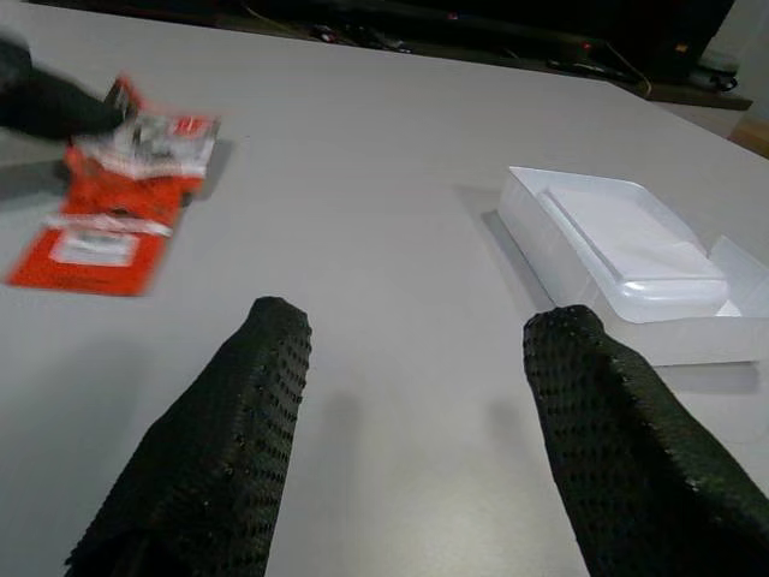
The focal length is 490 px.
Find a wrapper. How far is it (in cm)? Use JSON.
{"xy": [121, 191], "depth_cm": 23.4}
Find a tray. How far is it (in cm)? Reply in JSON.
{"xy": [625, 259], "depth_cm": 22.4}
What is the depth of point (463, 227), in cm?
28.6
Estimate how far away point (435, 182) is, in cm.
33.0
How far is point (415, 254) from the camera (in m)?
0.253
